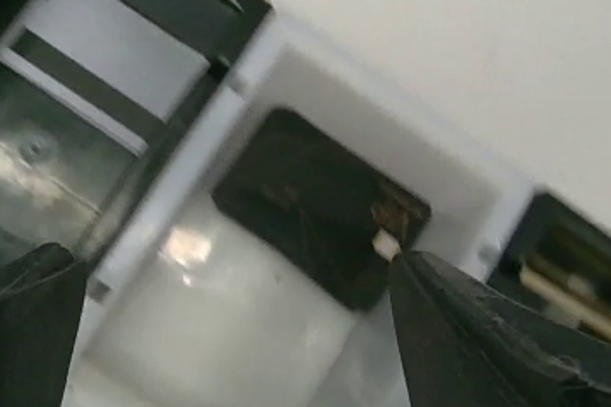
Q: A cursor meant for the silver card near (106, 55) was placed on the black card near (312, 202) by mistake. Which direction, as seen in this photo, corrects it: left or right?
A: left
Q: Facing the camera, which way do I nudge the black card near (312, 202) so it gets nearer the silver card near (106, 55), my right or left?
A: right
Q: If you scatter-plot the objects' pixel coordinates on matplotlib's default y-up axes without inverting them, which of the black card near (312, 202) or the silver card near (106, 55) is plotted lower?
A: the silver card
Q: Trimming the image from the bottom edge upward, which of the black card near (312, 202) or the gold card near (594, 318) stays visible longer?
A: the black card
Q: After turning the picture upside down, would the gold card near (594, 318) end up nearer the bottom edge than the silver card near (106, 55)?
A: no
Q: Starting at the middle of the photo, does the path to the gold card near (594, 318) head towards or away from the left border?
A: away from
